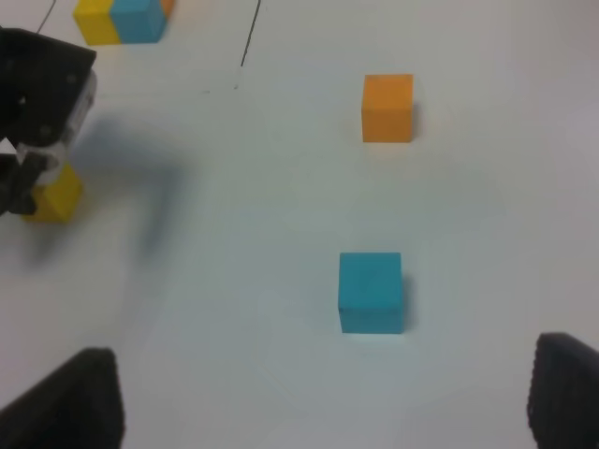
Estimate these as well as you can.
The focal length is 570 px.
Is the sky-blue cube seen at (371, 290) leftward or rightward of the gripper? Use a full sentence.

In the photo, the sky-blue cube seen at (371, 290) is found to the right of the gripper.

